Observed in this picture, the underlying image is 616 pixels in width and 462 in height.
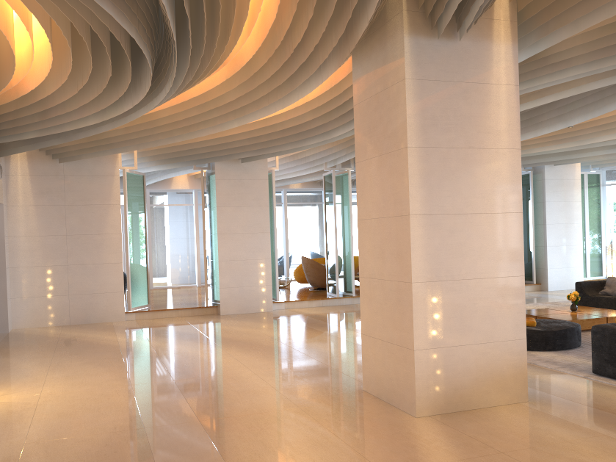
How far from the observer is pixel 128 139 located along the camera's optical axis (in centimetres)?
1239

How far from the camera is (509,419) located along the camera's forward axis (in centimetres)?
575

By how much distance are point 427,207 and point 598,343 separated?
2896mm

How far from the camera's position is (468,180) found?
617cm

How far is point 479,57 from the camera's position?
6.23m

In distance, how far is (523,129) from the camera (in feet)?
41.1

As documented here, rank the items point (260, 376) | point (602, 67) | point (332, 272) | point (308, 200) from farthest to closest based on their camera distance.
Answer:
point (308, 200) > point (332, 272) > point (260, 376) > point (602, 67)

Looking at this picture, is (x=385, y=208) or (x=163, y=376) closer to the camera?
(x=385, y=208)

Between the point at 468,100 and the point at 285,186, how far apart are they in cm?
1705

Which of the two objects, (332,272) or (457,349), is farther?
(332,272)

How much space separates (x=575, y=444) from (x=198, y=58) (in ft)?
17.9

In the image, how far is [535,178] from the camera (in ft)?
60.2

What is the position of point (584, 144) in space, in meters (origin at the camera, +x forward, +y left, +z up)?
(13.76, -5.90, 1.85)

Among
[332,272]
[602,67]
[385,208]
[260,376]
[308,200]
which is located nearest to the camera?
[385,208]

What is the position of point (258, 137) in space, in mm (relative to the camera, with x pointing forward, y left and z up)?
(13229, 987, 1876)

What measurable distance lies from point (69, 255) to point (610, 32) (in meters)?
11.5

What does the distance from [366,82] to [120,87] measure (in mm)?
3441

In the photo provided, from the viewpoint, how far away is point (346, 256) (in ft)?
54.8

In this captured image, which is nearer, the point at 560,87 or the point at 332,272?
the point at 560,87

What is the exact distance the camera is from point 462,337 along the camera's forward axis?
6115 mm

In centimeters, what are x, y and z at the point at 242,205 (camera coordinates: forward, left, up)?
(1527, 152, 60)

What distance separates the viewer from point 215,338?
37.7ft

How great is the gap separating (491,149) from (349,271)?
10534mm
